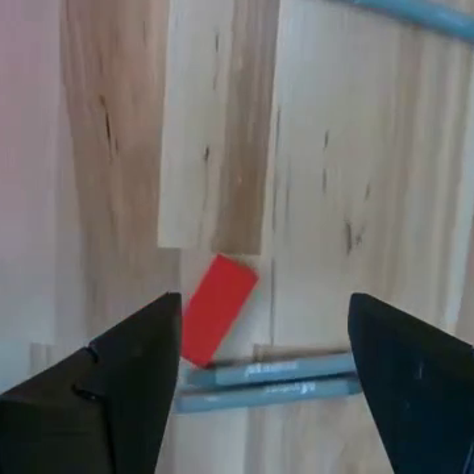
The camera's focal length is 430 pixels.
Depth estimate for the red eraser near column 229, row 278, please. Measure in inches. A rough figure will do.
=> 7 inches
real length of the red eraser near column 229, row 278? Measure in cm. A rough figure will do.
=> 5 centimeters
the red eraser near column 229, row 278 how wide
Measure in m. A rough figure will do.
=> 0.02 meters
